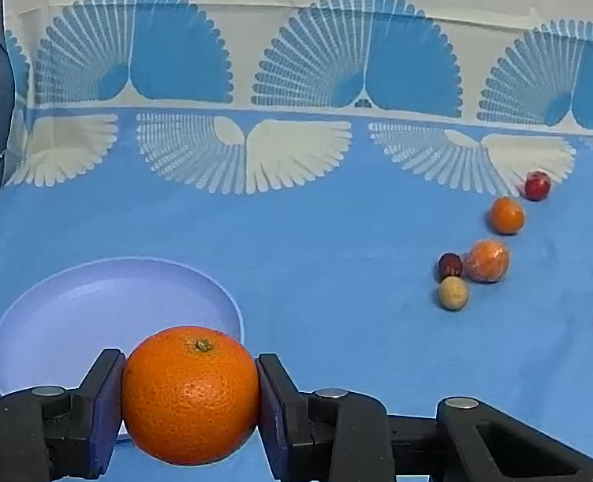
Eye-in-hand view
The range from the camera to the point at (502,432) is 8.7 cm.
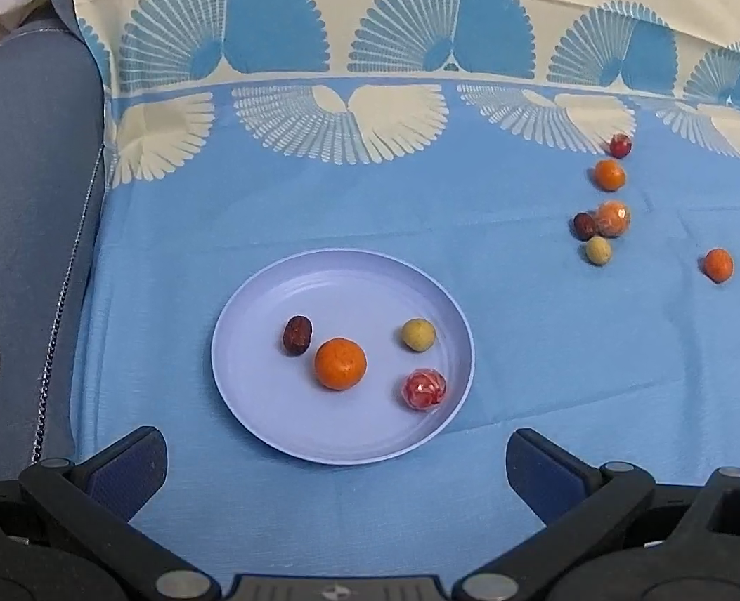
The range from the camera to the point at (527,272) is 48.3 cm.
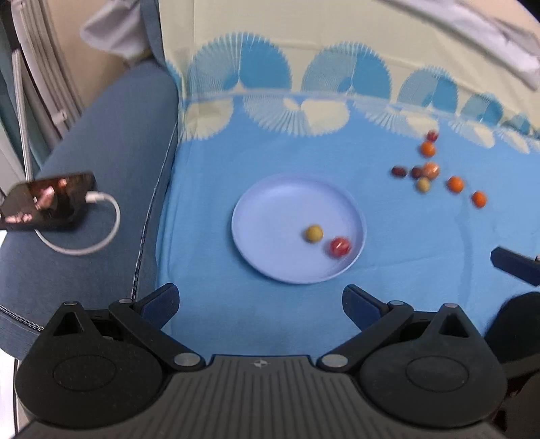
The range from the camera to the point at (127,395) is 4.1 cm.
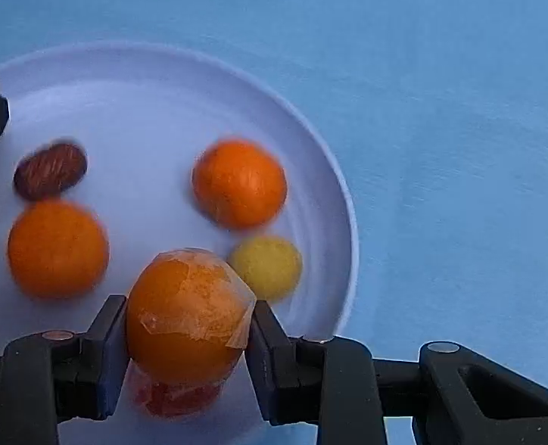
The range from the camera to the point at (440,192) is 25.6 cm.
